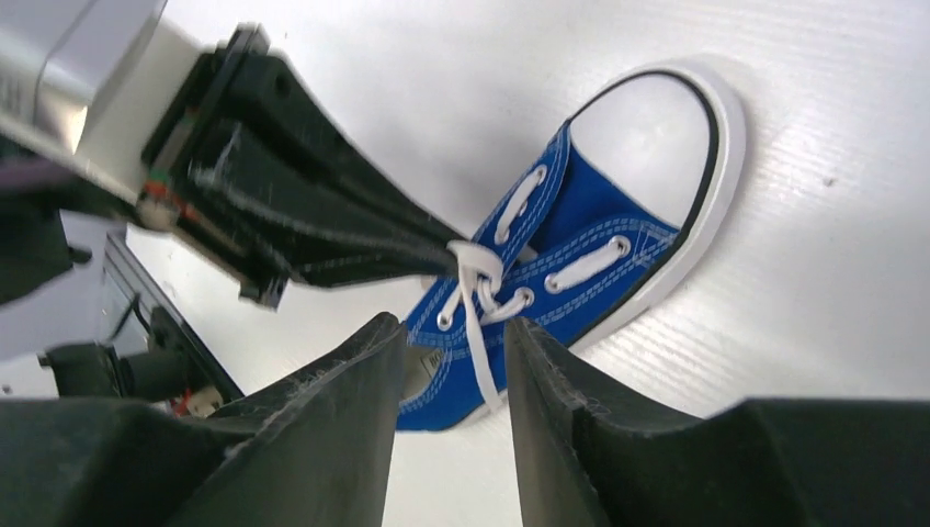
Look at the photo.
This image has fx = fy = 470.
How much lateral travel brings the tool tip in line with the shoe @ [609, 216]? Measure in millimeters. right by 68
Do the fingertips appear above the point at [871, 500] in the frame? yes
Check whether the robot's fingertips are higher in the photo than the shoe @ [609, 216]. no
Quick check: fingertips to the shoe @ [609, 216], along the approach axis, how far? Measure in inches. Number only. 2.7
